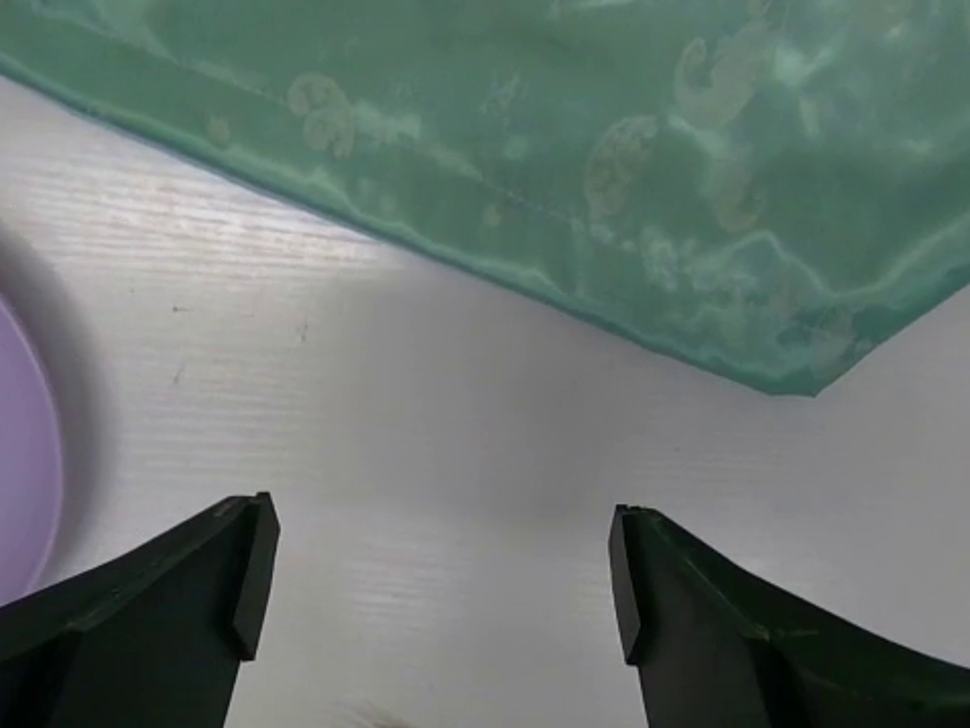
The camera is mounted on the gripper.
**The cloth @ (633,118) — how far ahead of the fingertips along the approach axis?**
188 millimeters

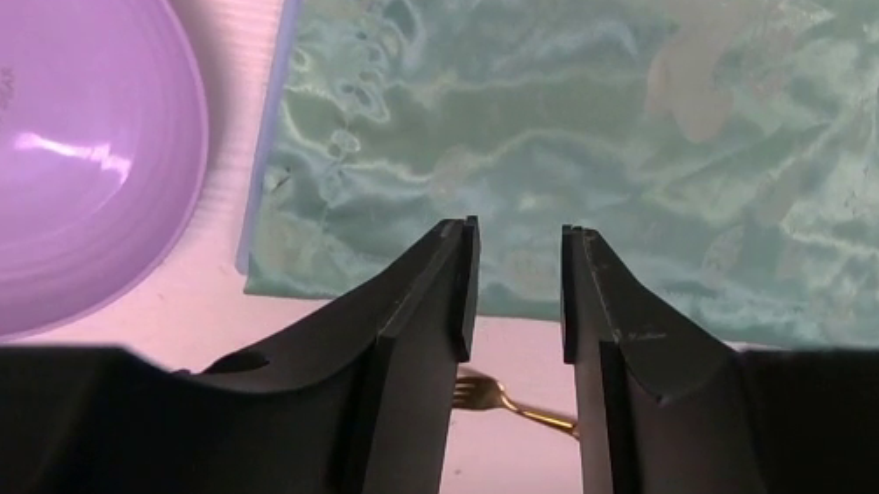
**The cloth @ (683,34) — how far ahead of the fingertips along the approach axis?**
172 millimeters

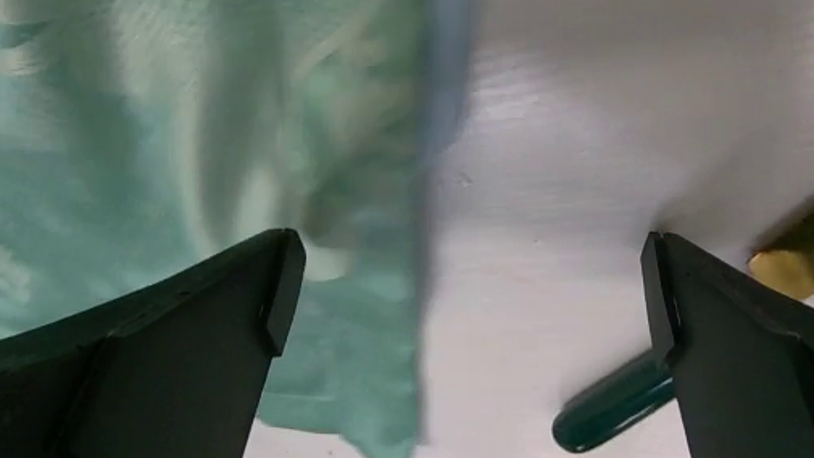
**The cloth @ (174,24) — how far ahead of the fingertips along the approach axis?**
31 millimeters

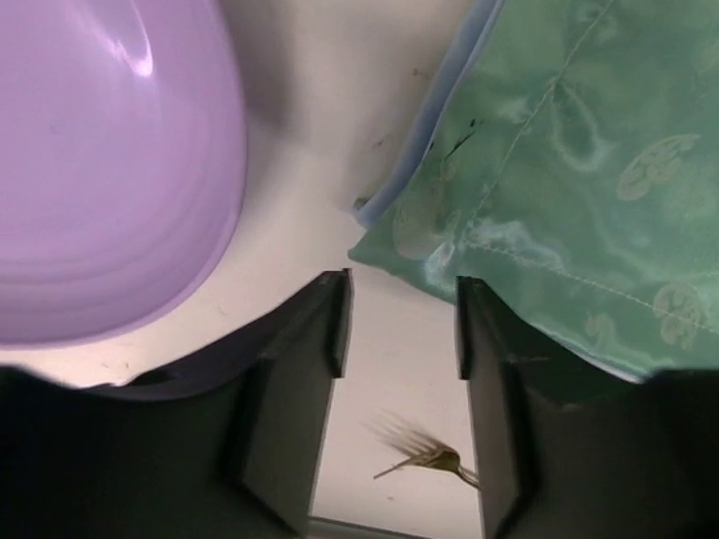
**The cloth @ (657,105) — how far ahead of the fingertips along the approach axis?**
45 millimeters

